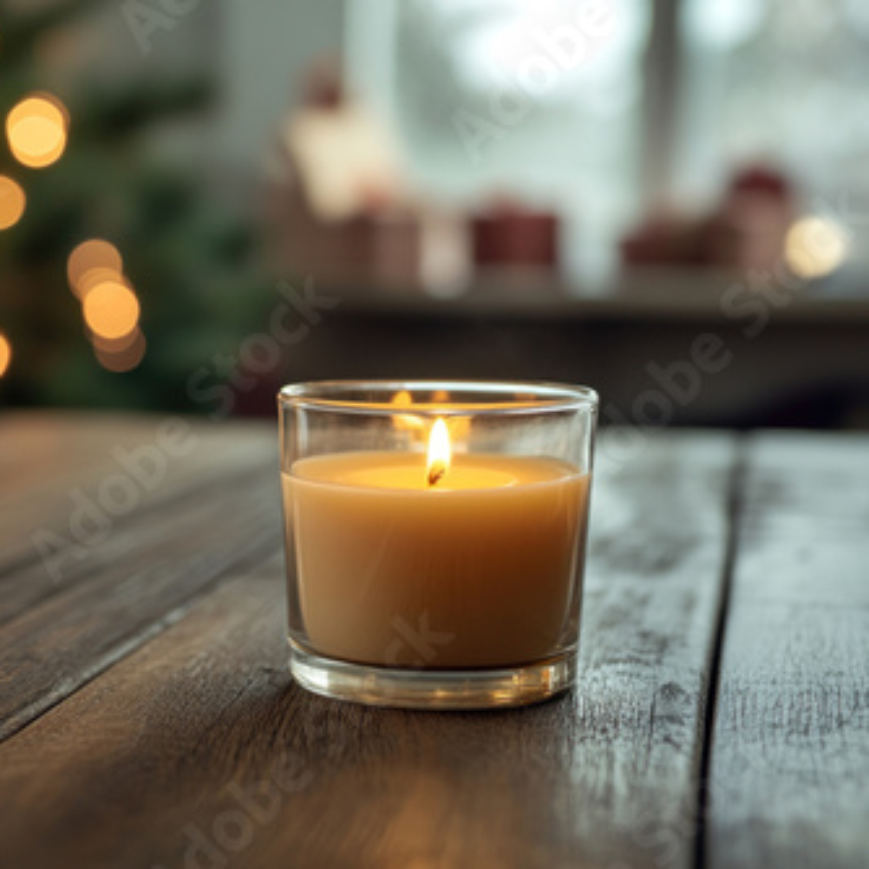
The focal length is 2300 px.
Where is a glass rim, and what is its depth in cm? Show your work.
Location: (480, 388)
Edge pixels: (279, 396), (597, 399)
Size in the image = sqrt((597 - 279)^2 + (399 - 396)^2) = 318 px
Physical size ≈ 8.3 cm
Distance = focal length * physical size / size in the image = 2300 * 8.3 / 318 = 60.0 cm
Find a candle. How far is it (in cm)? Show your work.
Location: (435, 539)
Edge pixels: (430, 706), (441, 388)
Size in the image = sqrt((441 - 430)^2 + (706 - 388)^2) = 318 px
Physical size ≈ 7.7 cm
Distance = focal length * physical size / size in the image = 2300 * 7.7 / 318 = 55.7 cm
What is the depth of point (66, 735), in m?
0.536
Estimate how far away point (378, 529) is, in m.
0.558
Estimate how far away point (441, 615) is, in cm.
55.4
